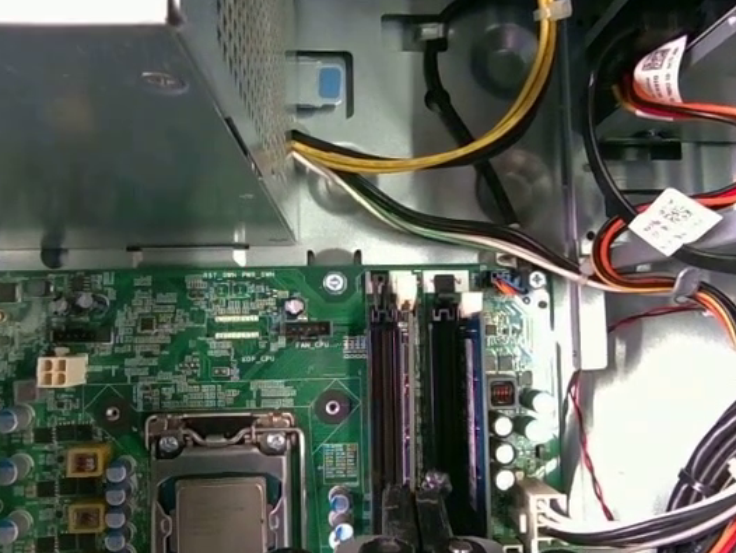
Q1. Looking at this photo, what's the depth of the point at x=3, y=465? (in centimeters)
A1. About 18.0 cm.

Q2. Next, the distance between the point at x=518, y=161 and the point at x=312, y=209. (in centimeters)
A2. 8.1 cm

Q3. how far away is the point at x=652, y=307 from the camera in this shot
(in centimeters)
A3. Its depth is about 21.5 cm.

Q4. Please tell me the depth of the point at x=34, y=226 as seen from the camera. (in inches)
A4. 6.3 in, roughly.

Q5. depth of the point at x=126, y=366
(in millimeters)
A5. 191 mm from the camera.

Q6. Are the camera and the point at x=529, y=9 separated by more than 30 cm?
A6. no

